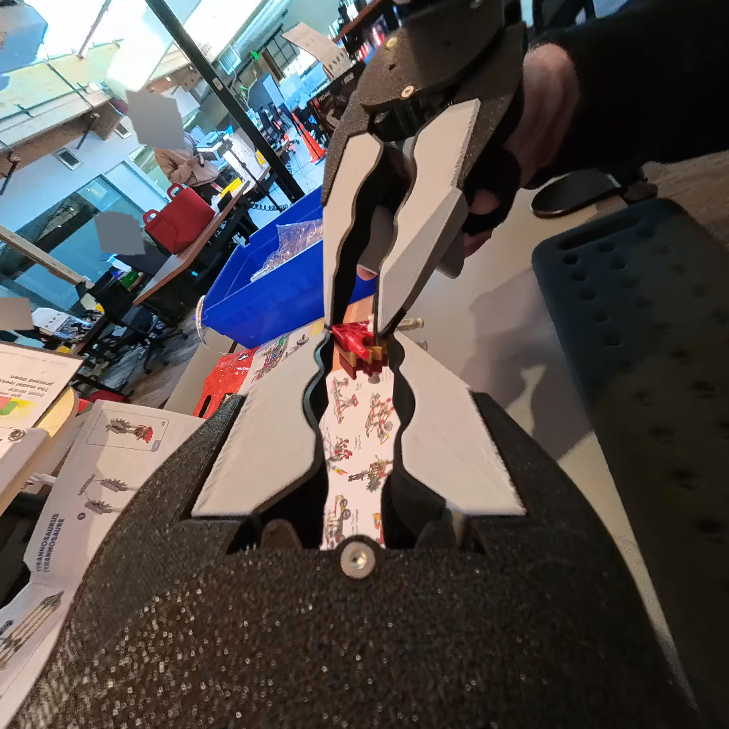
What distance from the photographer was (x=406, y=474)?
0.070m

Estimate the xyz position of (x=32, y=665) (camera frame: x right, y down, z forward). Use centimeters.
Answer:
(-27.7, 25.1, 25.5)

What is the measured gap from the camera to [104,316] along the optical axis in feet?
11.189

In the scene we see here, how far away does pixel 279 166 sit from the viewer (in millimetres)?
1322

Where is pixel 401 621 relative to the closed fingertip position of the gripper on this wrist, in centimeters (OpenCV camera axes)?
(0.5, 5.3, -10.7)

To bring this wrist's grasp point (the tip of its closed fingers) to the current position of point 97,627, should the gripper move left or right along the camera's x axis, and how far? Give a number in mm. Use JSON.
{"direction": "left", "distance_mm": 41}

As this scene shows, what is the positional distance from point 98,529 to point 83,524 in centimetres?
1.6

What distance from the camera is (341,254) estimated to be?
0.145 metres

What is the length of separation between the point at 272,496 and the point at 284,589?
2.0 cm

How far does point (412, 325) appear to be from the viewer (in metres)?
0.144

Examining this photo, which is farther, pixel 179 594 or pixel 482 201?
pixel 482 201

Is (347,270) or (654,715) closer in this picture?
(654,715)

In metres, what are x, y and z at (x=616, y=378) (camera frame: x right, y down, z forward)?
(0.150, 0.008, 0.182)

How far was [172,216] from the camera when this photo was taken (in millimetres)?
2182

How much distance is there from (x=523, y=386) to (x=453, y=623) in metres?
0.214

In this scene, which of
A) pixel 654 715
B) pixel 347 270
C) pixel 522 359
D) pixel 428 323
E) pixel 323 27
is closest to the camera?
pixel 654 715

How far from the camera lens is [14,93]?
4.314 metres

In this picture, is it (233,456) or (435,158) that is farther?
(435,158)

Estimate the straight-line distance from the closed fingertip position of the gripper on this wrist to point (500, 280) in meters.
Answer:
0.213

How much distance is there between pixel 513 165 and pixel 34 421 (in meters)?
0.468

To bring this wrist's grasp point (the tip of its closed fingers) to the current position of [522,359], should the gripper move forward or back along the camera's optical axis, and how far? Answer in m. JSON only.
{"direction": "forward", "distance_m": 0.090}

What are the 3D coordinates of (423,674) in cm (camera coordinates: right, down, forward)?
(0.8, 4.0, 4.0)

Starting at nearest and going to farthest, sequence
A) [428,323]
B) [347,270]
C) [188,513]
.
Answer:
[188,513] < [347,270] < [428,323]

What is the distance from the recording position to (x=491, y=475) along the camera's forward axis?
0.069 m

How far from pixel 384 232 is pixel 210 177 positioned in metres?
3.371

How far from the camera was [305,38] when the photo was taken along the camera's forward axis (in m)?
1.572

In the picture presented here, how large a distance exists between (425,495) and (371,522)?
176mm
